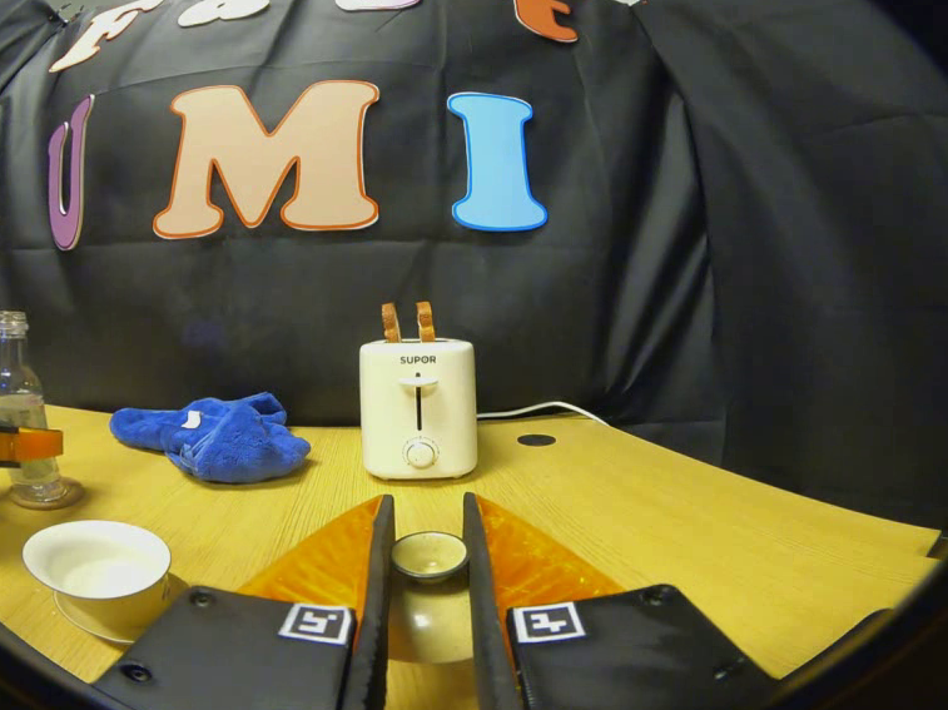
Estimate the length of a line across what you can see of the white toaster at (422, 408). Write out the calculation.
Physical size ≈ 12.7 cm
Opposite edges: (360, 411), (474, 407)
Apparent size = √((474 − 360)² + (411 − 407)²) = 114 px
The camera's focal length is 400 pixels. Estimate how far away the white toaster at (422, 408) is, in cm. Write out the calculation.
Depth = focal length × physical size / apparent size = 400 × 12.7 / 114 = 44.6 cm
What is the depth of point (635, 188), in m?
0.635
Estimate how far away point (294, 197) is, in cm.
60.3
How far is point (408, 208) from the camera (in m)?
0.642
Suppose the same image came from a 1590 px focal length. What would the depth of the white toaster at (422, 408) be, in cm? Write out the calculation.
Depth = focal length × physical size / apparent size = 1590 × 12.7 / 114 = 177.1 cm
